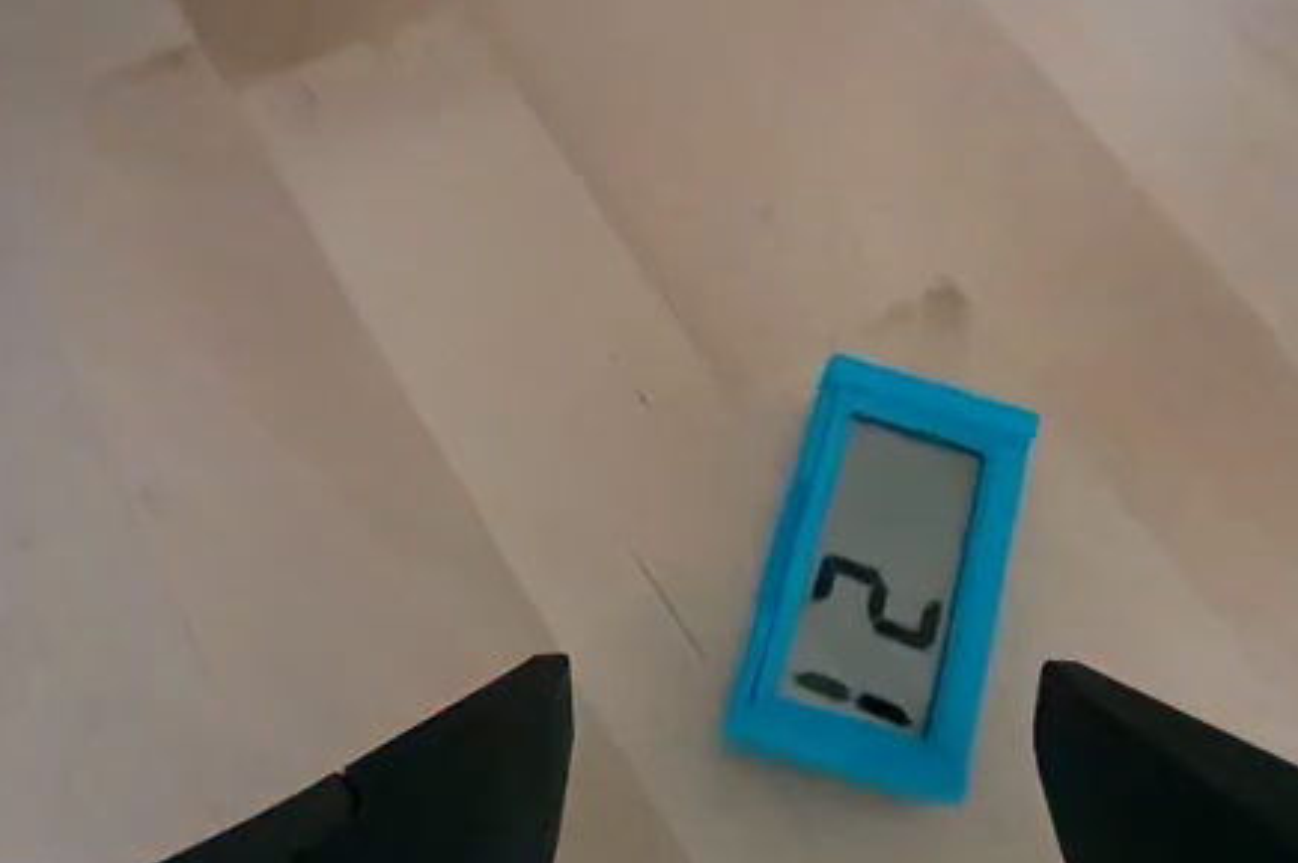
Width across the light blue clock at 885,575, please. Measure in cm.
Answer:
3.6
The light blue clock at 885,575 — depth (cm)?
Answer:
14.9
